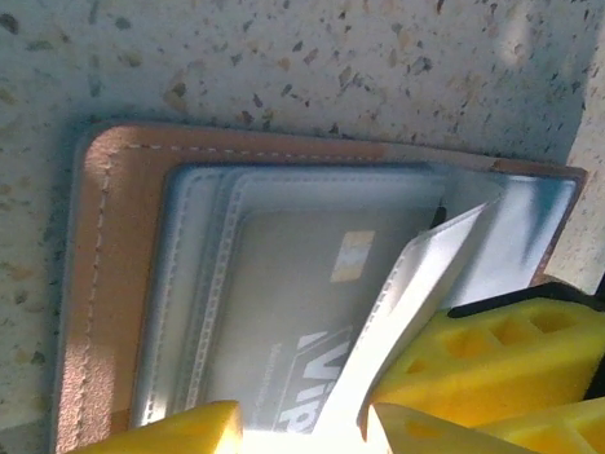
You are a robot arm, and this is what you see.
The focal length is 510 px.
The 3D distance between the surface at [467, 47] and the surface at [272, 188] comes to 59mm.
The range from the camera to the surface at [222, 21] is 74mm.
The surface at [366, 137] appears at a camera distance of 103mm.
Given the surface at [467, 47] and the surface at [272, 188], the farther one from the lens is the surface at [467, 47].
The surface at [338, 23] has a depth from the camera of 87mm.
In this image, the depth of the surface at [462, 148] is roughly 126mm.
